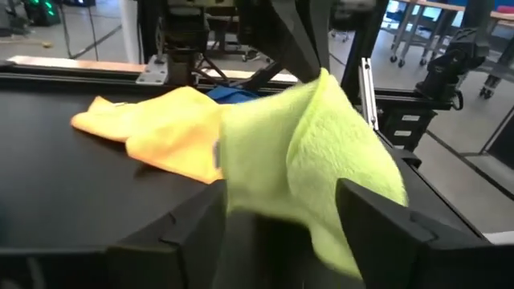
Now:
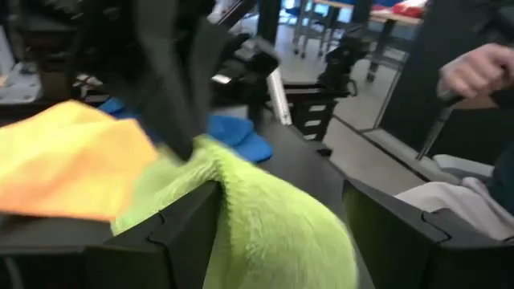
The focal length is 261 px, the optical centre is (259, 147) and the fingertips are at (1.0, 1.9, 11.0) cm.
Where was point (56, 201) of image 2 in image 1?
[174, 161]
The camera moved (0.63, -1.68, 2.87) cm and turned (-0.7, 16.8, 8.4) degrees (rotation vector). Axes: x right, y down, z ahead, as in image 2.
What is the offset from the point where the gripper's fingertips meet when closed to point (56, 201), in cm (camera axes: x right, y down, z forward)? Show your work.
In image 1: (174, 161)
Lens distortion: small, but the shift is too small to rely on once the turn is undone
Depth by eye ≈ 25.0 cm
Right of the camera ≈ -19.7 cm
Down from the camera ≈ 5.3 cm
From the fingertips = (right, down, depth) − fingertips = (-19.7, 5.3, 25.0) − (1.0, 1.9, 11.0) = (-20.7, 3.4, 14.0) cm
Between the fingers? no
